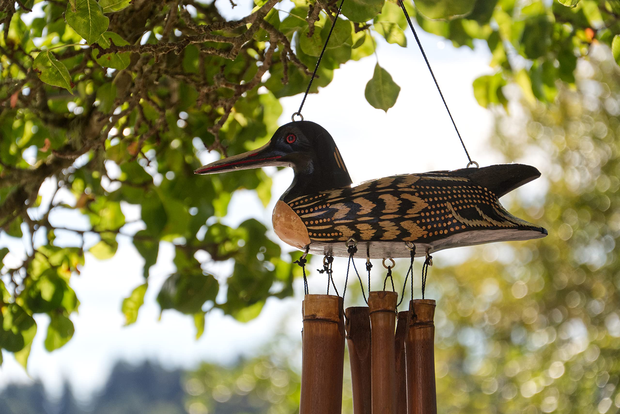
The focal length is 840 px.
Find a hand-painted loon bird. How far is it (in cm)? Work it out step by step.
Location: (381, 200)
Edges: (197, 173), (545, 230)
Size in the image = √((545 - 197)² + (230 - 173)²) = 353 px
Physical size ≈ 27.5 cm
Distance = focal length · physical size / size in the image = 840 · 27.5 / 353 = 65.4 cm
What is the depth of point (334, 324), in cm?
64.4
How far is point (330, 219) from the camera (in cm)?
63.9
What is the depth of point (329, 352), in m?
0.642
